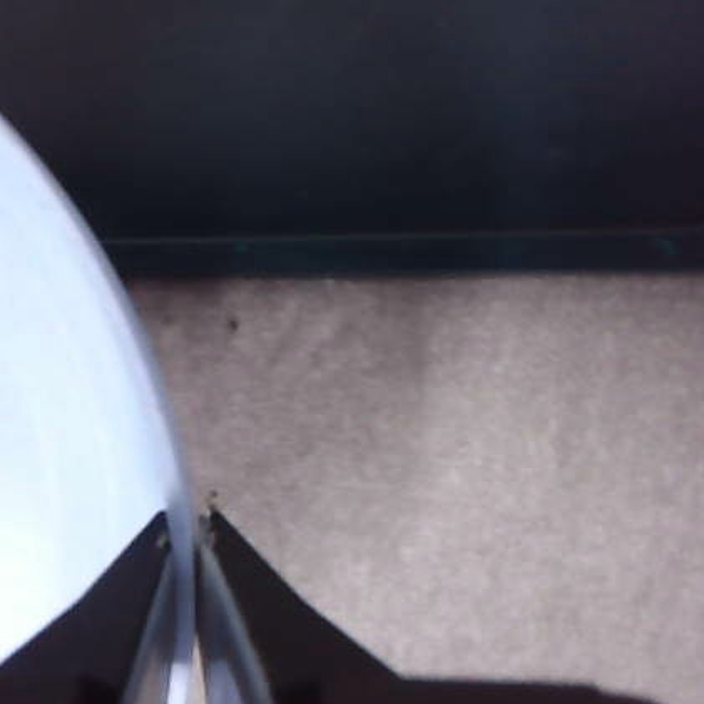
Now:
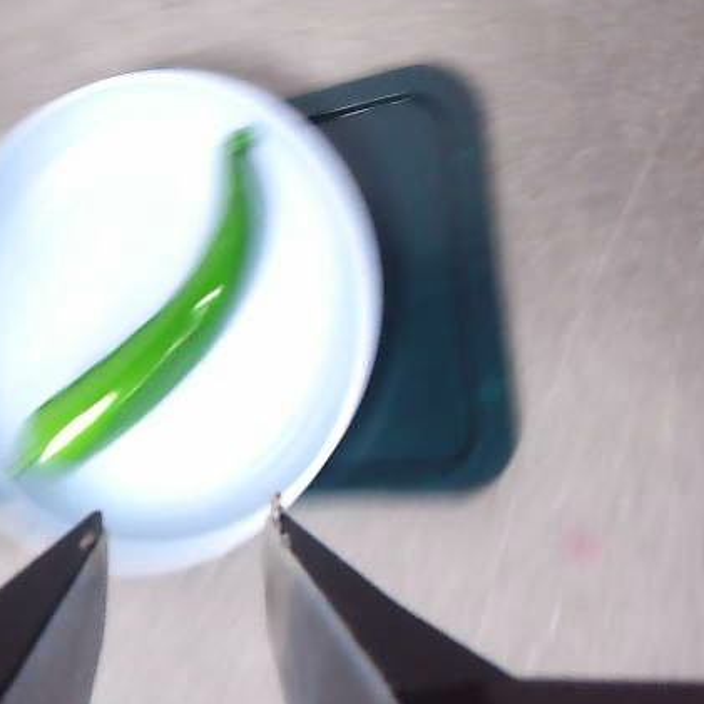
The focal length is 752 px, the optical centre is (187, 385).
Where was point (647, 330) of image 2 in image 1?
out of view
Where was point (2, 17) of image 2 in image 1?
out of view
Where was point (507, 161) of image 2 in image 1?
out of view
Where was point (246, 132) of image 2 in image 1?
out of view
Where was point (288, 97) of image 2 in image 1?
out of view
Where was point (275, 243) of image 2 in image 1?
out of view
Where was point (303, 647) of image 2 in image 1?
on the gripper
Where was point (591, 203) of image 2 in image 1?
out of view
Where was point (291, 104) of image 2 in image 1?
out of view
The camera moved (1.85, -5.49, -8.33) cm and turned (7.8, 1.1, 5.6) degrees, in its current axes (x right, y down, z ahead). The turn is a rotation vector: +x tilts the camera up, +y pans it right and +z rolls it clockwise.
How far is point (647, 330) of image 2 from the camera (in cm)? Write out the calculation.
In image 1: out of view, so can't triangulate
Depth ≈ 25.2 cm
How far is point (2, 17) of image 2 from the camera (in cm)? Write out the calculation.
In image 1: out of view, so can't triangulate
Depth ≈ 37.2 cm
